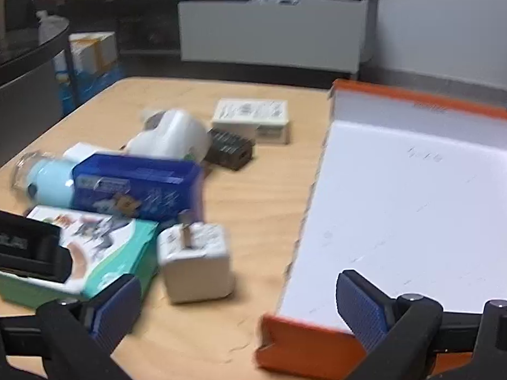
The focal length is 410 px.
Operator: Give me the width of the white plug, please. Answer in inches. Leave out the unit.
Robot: 1.6
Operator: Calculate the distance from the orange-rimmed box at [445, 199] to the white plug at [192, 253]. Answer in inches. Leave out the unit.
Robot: 9.2
